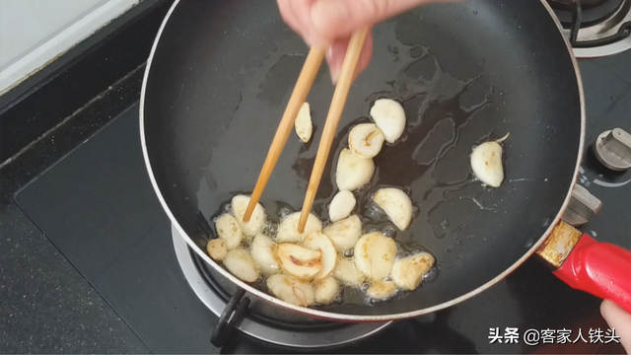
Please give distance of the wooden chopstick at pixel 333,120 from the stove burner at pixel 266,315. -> About 151 mm, straight-line.
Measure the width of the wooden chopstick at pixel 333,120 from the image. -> That'd be about 7 mm.
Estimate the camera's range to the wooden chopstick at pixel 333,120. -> Looks like 396 mm.
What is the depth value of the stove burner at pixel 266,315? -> The stove burner at pixel 266,315 sits about 450 mm away.
